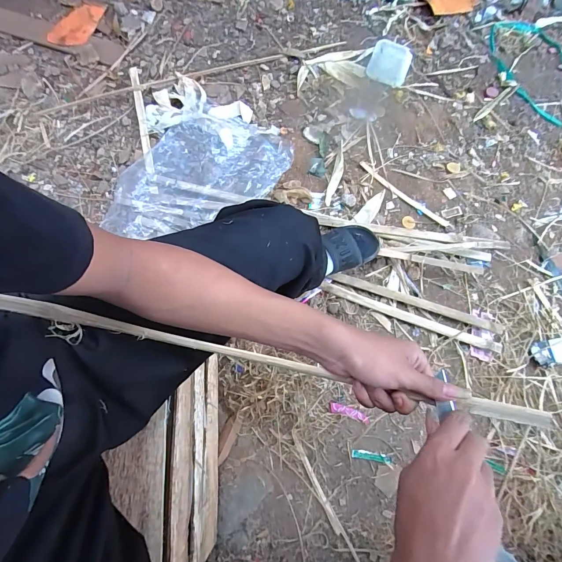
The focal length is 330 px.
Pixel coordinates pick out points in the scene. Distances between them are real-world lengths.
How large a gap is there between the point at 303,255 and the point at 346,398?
528mm

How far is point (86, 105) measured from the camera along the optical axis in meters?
1.015

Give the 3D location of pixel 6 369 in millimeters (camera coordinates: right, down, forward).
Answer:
(-254, 82, 308)

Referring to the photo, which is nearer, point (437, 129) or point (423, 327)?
point (423, 327)

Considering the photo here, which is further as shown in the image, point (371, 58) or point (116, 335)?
point (371, 58)

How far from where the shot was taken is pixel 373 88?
1.031 m

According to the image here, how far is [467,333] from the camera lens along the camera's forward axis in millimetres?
806

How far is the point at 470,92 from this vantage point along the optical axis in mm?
1015

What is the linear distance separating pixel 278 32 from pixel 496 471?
54.68 inches

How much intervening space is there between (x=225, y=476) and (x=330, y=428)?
0.259m

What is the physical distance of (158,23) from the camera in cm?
110.7

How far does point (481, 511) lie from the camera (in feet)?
0.803

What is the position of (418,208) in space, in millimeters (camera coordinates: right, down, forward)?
(384, -202, 926)

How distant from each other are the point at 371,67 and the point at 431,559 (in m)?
1.197

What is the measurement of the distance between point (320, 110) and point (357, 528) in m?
1.098

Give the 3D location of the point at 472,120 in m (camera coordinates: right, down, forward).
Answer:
(0.570, -0.478, 0.988)

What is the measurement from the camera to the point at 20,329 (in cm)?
34.7

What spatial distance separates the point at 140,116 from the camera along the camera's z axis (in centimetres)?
99.5

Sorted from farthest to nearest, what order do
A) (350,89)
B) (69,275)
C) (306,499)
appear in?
(350,89), (306,499), (69,275)

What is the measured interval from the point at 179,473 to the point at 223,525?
12.46 inches

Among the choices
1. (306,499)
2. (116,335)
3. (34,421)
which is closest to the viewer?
(34,421)

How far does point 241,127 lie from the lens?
98.0 cm
